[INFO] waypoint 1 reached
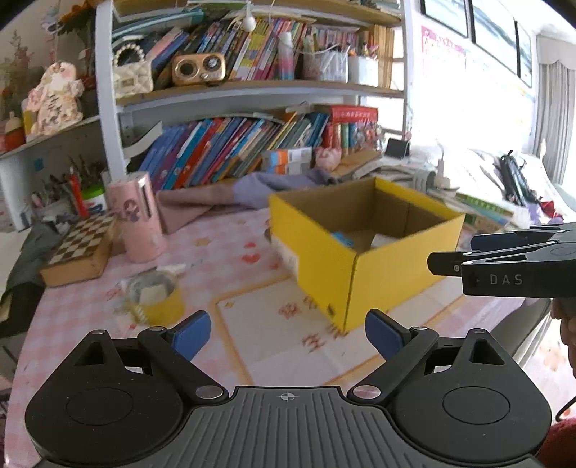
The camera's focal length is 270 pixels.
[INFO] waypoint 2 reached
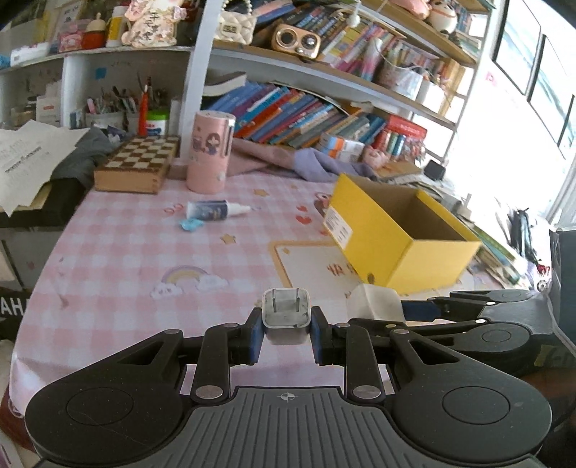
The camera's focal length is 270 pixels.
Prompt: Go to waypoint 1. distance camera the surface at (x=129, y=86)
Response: 47.4 cm

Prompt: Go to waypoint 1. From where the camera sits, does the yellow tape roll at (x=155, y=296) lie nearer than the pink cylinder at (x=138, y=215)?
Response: yes

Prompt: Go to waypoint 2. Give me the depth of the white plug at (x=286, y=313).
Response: 13.4 cm

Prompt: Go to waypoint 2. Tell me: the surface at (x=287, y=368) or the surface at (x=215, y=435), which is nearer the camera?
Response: the surface at (x=215, y=435)

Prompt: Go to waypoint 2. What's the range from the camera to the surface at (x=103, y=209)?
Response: 40.6 cm

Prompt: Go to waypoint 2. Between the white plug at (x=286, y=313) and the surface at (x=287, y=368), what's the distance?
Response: 17.7 cm

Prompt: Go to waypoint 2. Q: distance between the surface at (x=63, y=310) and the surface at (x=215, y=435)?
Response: 32.3 cm

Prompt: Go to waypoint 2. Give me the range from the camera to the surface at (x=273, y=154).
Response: 67.5 cm

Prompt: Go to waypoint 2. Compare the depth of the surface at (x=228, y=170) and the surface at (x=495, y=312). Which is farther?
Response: the surface at (x=228, y=170)

